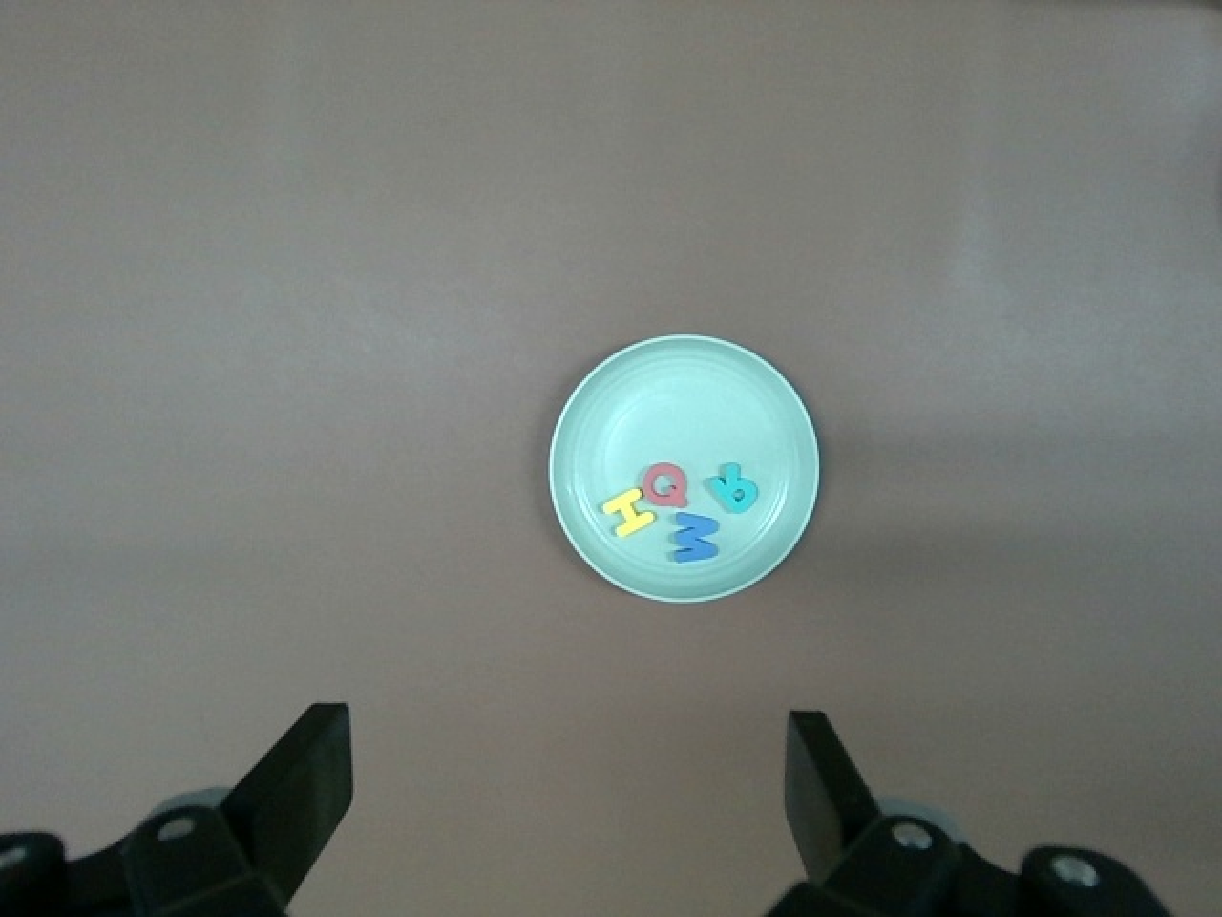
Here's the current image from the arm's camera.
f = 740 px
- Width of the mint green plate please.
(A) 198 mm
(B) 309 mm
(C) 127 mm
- A
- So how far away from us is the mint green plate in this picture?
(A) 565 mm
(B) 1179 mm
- A
